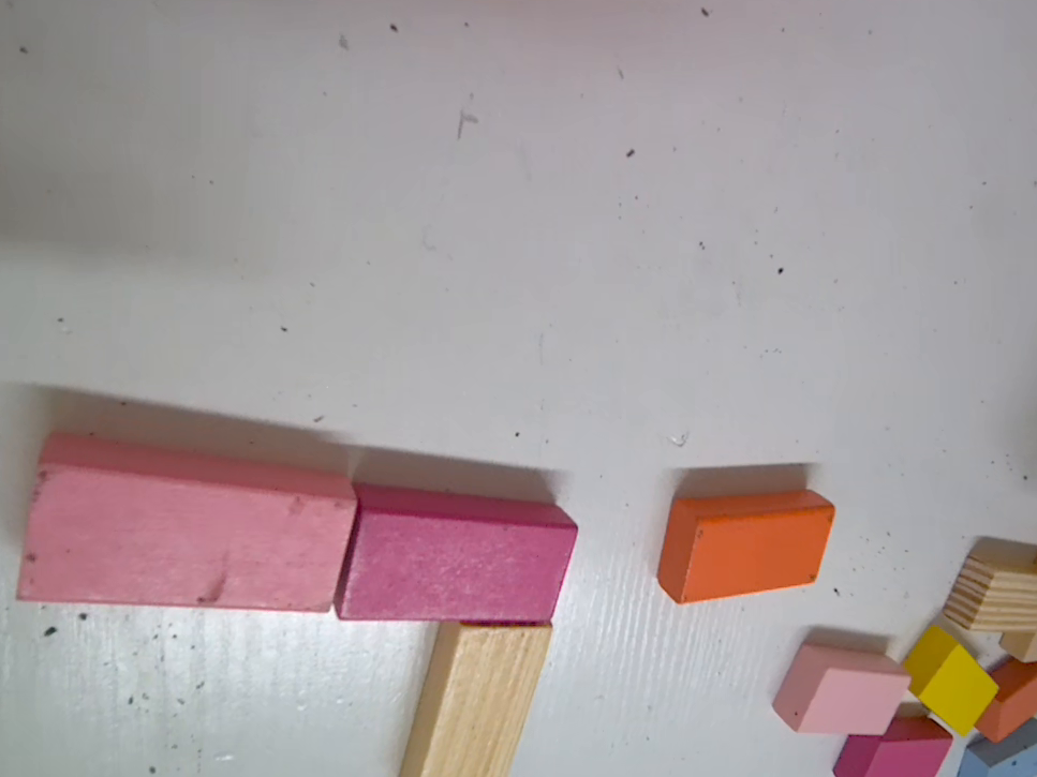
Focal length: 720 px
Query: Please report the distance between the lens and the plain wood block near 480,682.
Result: 8.0 inches
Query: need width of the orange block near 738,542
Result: 1.3 inches
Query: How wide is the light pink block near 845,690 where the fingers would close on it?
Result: 1.3 inches
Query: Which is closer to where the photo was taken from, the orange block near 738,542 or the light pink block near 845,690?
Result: The orange block
